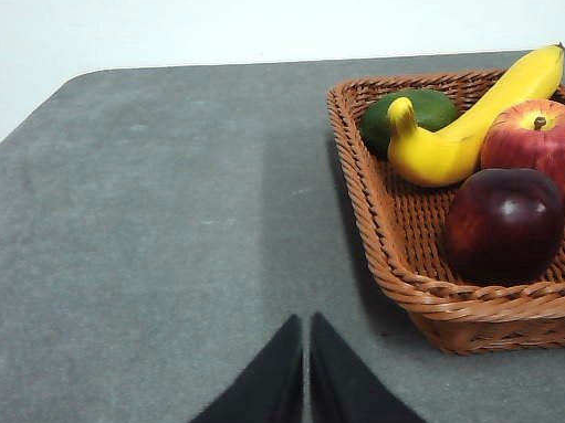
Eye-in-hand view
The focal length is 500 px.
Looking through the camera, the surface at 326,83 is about 62.7 centimetres away.
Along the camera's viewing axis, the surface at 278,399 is 8.4 centimetres out.
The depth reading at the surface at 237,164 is 45.2 centimetres.
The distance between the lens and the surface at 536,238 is 25.1 centimetres.
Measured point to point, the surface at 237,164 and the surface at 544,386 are 29.9 centimetres apart.
